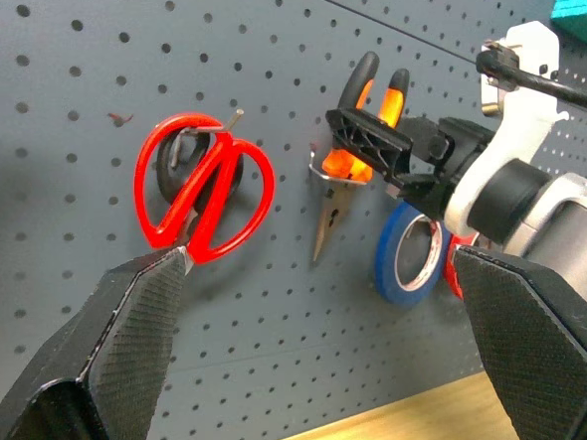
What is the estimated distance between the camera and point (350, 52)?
12.96 inches

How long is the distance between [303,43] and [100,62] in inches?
5.84

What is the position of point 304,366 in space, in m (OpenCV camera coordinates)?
(0.012, 0.153, 0.407)

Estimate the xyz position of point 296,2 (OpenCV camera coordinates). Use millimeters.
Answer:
(2, -163, 293)

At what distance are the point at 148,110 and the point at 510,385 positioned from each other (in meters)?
0.250

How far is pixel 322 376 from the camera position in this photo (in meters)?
0.423

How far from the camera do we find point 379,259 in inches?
16.02

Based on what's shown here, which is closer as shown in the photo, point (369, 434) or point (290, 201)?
point (290, 201)

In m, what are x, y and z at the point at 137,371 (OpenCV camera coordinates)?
(-0.030, 0.030, 0.074)

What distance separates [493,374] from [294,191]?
0.255 meters

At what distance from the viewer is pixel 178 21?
254 mm

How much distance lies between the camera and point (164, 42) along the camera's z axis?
253mm

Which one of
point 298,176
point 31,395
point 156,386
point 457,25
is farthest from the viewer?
point 457,25

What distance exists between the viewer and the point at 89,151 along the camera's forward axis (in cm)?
24.4

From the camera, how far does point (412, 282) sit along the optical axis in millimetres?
448

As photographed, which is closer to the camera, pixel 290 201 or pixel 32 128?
pixel 32 128

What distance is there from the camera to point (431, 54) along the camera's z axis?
382 mm

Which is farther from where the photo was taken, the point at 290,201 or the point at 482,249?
the point at 290,201

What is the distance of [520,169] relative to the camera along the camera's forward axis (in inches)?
9.08

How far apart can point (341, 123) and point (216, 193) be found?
0.336ft

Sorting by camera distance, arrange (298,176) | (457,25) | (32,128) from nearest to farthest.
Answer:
(32,128), (298,176), (457,25)

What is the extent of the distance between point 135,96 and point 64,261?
0.119m

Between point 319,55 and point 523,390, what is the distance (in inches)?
11.44
